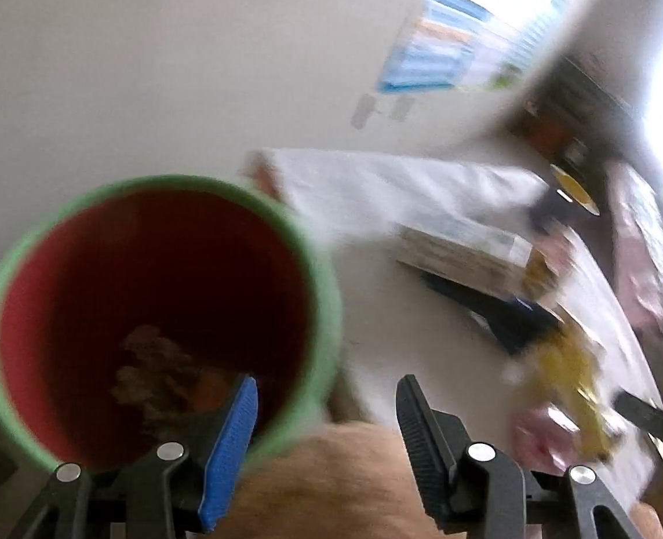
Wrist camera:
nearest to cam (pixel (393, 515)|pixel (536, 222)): pixel (393, 515)
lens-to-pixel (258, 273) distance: 0.29 m
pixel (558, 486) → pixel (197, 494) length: 0.09 m
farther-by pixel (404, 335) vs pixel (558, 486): 0.21 m
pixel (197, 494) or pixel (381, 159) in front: pixel (197, 494)
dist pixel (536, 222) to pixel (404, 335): 0.33 m
